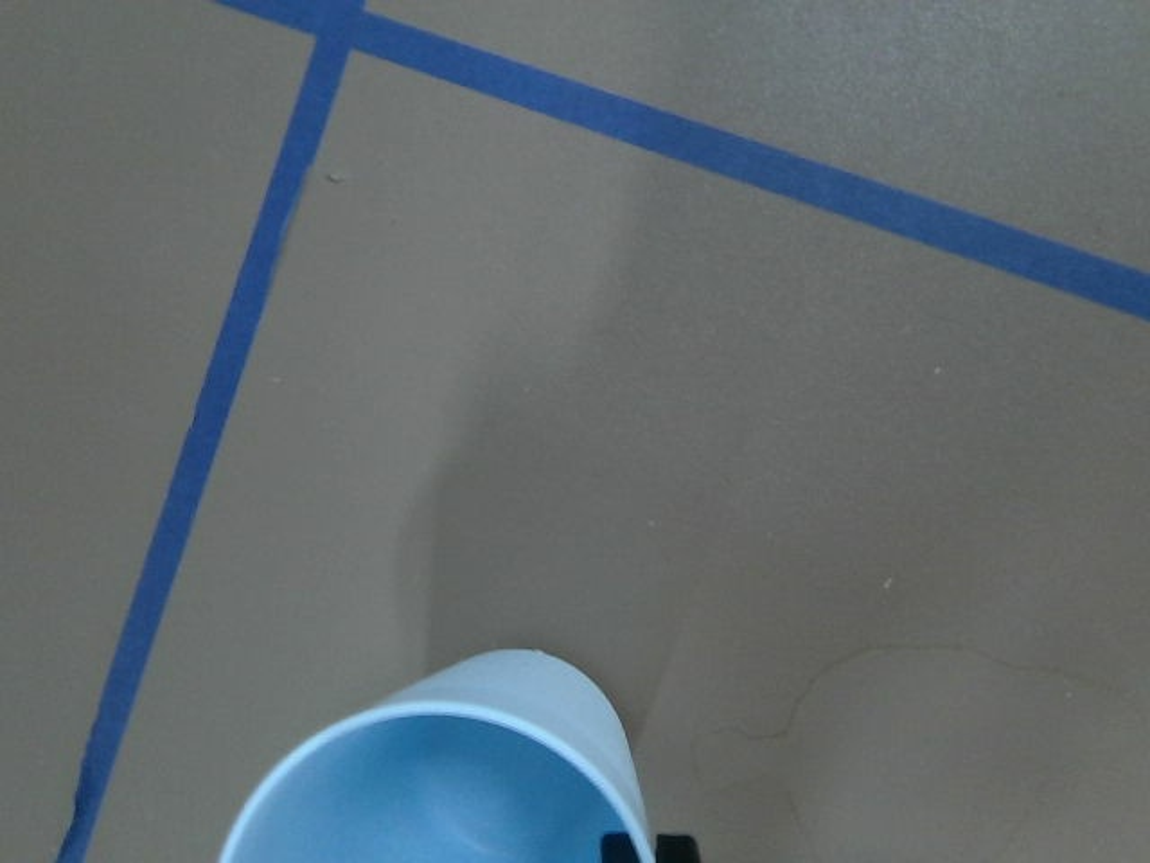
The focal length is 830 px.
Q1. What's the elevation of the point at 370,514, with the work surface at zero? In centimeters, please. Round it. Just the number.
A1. 0

